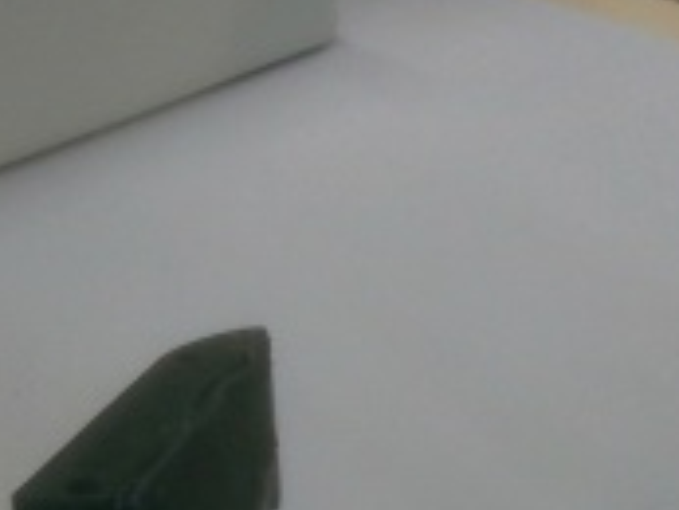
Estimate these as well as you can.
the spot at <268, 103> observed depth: 42.1 cm
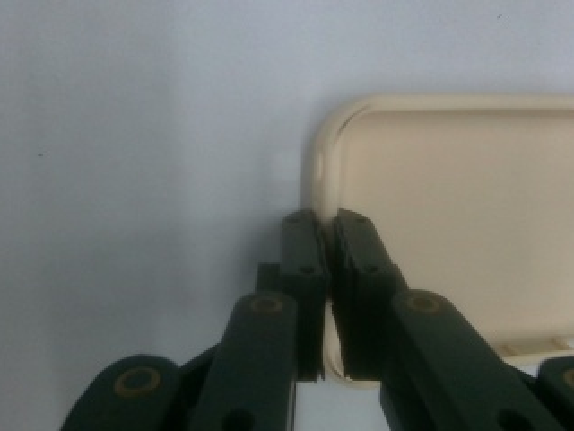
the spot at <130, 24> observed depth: 8.9 cm
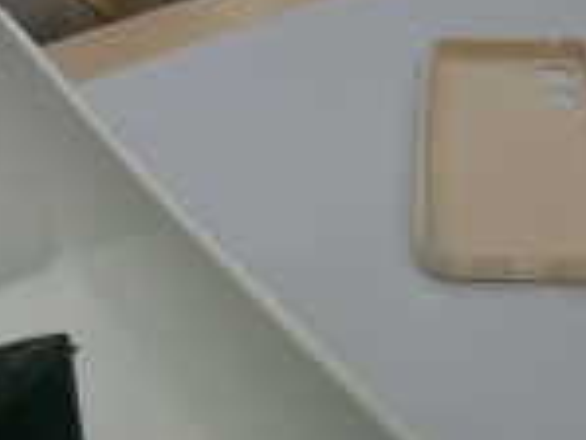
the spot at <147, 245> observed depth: 21.6 cm
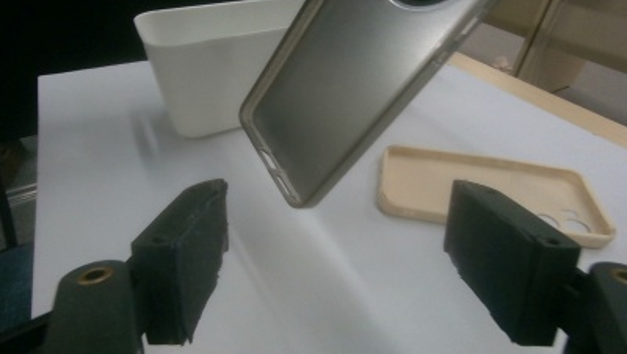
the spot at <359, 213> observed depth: 26.3 cm
